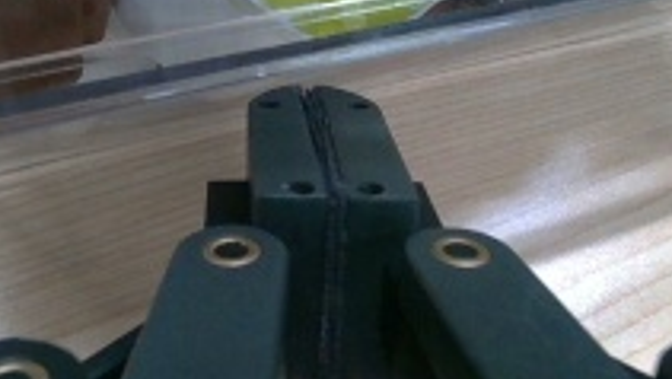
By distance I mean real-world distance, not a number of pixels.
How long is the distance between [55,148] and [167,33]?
7.7cm

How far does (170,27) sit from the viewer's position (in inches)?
4.27

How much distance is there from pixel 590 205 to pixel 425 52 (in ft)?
0.214

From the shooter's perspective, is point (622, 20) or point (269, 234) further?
point (622, 20)

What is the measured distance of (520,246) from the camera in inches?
7.41

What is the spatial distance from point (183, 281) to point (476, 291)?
0.100 ft

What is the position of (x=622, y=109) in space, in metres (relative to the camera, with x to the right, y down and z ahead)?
(0.088, -0.025, 0.225)

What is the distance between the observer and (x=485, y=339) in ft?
0.218

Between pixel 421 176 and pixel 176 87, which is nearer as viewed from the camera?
pixel 176 87

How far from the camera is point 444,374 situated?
0.230ft

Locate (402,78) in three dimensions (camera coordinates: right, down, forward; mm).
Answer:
(19, -34, 209)

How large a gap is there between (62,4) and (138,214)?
73mm

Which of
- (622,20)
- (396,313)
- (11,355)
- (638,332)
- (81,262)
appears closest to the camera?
(11,355)

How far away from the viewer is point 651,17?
252 mm

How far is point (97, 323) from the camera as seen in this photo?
0.149 metres

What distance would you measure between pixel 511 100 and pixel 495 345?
0.160 m

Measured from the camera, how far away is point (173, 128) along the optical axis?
0.591 feet

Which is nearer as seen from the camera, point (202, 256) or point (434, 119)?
point (202, 256)

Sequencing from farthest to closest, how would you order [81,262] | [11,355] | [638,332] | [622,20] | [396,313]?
[622,20], [638,332], [81,262], [396,313], [11,355]

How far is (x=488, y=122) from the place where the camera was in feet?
0.685

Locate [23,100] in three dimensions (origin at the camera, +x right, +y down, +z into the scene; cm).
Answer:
(-4.2, -1.2, 8.7)

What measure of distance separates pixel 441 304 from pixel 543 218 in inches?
5.17

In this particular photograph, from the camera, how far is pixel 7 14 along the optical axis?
0.318ft
